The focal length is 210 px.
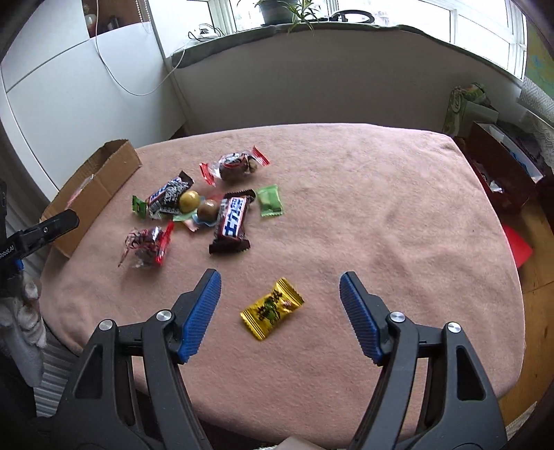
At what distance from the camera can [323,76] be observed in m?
0.600

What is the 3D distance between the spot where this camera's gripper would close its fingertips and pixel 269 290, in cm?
5.0

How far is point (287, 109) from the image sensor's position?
2.392 feet

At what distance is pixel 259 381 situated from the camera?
0.124 meters

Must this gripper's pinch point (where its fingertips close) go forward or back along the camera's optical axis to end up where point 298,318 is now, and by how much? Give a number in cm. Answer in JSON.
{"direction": "forward", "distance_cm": 2.4}

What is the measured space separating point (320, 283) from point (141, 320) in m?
0.180

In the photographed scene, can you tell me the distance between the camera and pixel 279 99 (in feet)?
2.282

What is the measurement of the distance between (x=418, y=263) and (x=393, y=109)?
720 mm

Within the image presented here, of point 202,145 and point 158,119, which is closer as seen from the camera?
point 202,145

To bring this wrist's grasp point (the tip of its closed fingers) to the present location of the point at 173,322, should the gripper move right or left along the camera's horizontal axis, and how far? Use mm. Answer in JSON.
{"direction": "left", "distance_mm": 42}

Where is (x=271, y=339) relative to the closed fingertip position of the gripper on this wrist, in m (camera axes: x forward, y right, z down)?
(0.016, -0.006, 0.056)

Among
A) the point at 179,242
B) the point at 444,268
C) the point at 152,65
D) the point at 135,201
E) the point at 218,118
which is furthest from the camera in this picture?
the point at 218,118

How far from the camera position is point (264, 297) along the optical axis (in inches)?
6.44

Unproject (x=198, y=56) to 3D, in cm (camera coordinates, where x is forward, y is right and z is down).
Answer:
(57.7, -29.6, -59.7)

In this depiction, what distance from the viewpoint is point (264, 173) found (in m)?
0.272

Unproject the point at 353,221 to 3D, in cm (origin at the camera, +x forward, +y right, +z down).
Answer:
(20.5, 7.5, 0.2)

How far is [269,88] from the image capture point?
66.9 centimetres

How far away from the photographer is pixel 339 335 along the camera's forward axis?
13.9 centimetres

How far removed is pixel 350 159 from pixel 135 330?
0.282 m

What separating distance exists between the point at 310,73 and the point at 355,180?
57.6 cm

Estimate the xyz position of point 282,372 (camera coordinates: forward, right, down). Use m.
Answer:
(0.127, 0.003, 0.113)

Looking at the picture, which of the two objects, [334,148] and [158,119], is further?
[158,119]

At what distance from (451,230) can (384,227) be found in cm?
8.2

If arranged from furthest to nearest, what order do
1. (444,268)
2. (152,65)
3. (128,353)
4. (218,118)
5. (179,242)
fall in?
(218,118), (152,65), (179,242), (444,268), (128,353)

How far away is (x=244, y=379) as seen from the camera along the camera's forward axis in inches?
4.98

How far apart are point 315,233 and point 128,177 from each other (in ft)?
1.223

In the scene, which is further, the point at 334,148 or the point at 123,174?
the point at 123,174
